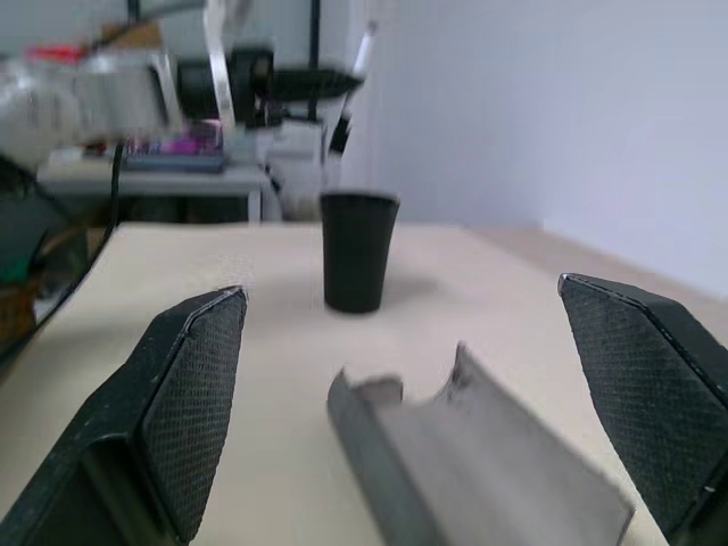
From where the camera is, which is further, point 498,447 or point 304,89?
point 304,89

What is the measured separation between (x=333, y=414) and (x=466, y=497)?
91 mm

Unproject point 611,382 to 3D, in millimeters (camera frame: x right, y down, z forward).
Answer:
(46, 20, 81)

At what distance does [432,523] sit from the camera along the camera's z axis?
0.19 meters

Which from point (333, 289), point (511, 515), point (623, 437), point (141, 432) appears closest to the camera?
point (141, 432)

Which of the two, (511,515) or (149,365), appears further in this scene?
(511,515)

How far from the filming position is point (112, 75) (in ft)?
1.05

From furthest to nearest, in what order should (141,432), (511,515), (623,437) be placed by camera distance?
(511,515) → (623,437) → (141,432)

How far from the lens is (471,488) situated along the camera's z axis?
24.8 centimetres

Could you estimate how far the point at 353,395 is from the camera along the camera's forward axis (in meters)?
0.27

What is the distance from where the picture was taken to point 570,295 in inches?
3.75

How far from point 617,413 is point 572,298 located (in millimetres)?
25

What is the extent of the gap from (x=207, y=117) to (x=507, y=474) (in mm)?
337

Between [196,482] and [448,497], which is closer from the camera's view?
[196,482]

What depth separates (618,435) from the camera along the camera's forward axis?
8.0cm

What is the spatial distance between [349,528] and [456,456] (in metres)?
0.08

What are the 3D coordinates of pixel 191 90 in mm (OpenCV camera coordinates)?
(-130, -141, 347)

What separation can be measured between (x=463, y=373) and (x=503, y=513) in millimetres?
97

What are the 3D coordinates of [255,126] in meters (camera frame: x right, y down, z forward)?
(-0.084, -0.118, 0.363)

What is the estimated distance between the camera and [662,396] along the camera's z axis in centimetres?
6.8

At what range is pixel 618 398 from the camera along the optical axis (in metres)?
0.08

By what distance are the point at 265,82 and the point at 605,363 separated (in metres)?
0.33

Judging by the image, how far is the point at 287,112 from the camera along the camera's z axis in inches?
14.40
